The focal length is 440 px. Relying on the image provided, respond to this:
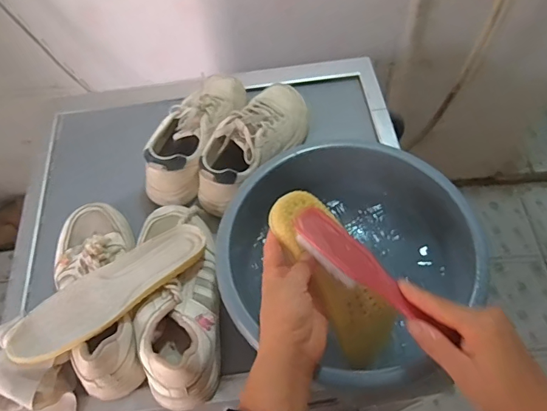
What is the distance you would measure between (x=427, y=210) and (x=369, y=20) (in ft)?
2.03

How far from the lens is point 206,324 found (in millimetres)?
501

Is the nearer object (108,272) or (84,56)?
(108,272)

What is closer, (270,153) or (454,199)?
(454,199)

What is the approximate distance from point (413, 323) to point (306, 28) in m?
0.83

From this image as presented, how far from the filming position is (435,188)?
1.747 ft

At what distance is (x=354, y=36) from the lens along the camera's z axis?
1.03 metres

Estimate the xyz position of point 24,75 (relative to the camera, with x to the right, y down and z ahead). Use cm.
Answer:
(-65.9, -34.5, 115.3)

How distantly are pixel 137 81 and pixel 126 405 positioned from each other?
0.83 meters

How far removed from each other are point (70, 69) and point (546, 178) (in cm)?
159.8

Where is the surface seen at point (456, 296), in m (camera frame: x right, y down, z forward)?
(0.224, 0.111, 0.533)

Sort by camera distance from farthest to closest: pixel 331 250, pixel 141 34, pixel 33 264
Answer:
pixel 141 34
pixel 33 264
pixel 331 250

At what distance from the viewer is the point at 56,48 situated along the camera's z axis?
1036 millimetres

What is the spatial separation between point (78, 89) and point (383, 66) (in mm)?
768

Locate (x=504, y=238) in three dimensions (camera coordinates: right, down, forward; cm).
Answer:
(80.2, 11.3, 151.2)

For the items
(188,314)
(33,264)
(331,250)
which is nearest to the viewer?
(331,250)

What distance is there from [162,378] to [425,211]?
371 millimetres

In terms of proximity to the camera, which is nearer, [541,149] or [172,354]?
[172,354]

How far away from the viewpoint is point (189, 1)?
96.7 cm

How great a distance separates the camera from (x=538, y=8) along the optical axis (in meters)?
1.15

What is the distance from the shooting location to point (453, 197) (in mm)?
517

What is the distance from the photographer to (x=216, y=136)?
0.62 m

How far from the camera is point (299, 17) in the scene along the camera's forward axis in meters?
1.01
